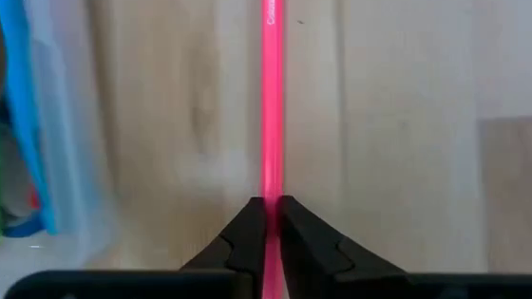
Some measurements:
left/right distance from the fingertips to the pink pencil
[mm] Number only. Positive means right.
-2
